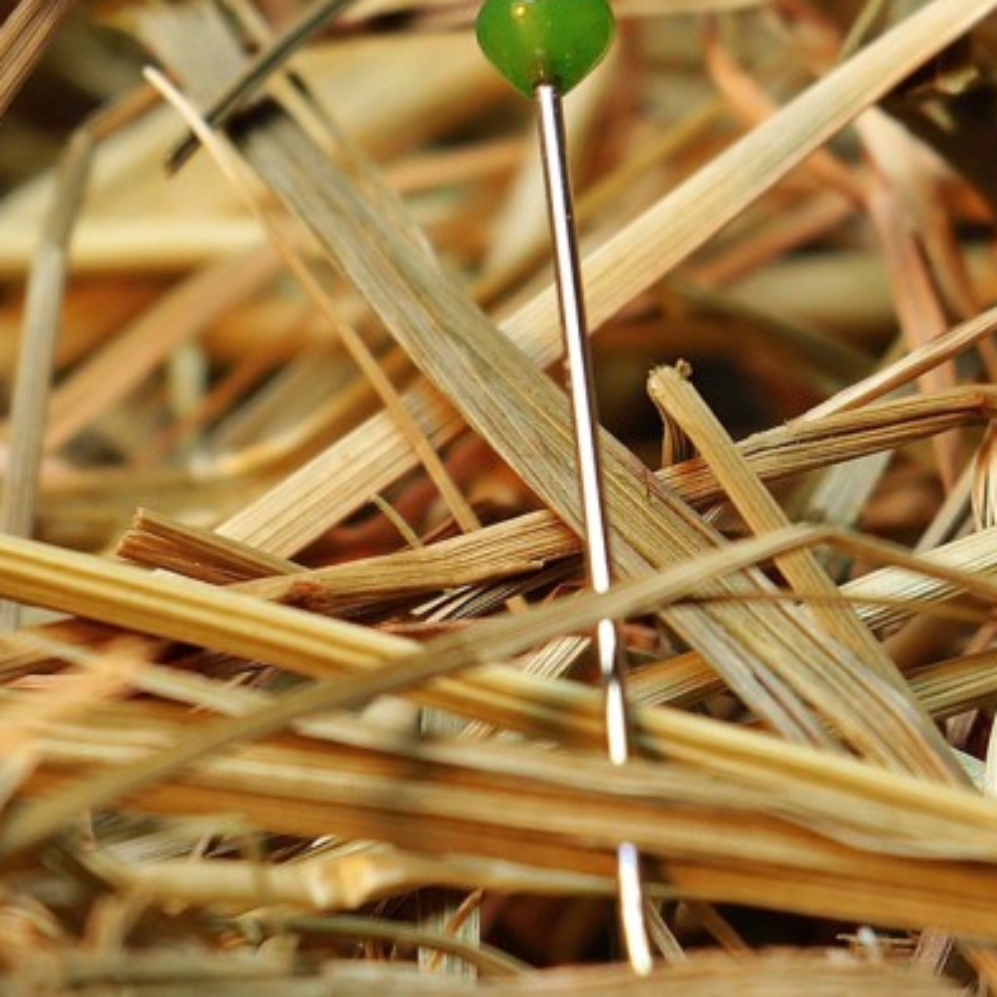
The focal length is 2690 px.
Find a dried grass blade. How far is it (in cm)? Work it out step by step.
Pixel: (521, 412)
Opposite edges: (171, 26), (830, 742)
Apparent size = √((830 - 171)² + (742 - 26)²) = 973 px
Actual size ≈ 3.1 cm
Distance = focal length · actual size / apparent size = 2690 · 3.1 / 973 = 8.6 cm
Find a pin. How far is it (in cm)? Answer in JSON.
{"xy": [546, 69], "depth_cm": 8.5}
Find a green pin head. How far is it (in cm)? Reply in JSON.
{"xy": [546, 29], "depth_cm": 8.4}
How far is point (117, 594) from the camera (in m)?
0.077
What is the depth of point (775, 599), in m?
0.080
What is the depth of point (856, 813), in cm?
7.3
